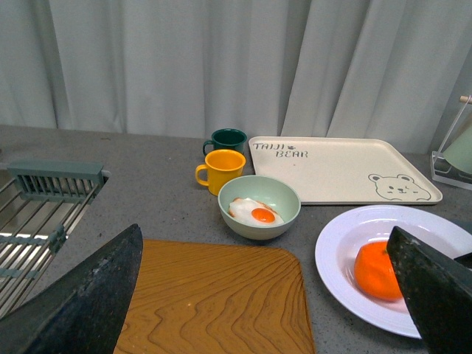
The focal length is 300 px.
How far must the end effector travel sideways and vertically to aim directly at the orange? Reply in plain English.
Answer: It needs 16.6 cm to the right and 22.9 cm down.
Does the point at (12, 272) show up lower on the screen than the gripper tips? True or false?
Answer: True.
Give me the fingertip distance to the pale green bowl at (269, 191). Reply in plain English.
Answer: 43.7 cm in a straight line.
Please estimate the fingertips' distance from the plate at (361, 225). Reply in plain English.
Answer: Something like 44.2 cm.
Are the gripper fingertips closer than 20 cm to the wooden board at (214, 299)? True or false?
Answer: False
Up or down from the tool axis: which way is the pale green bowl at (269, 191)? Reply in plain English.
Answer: To aim directly at the pale green bowl at (269, 191), the end effector must shift, in its own frame, down.
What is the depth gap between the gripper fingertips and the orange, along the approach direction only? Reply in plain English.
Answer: 18.8 cm.
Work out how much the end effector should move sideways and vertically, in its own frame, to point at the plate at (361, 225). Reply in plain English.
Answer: To line the gripper up with the plate at (361, 225) in its own frame, it should move 20.2 cm to the right and 24.3 cm down.
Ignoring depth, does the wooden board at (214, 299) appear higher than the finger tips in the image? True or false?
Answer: False.
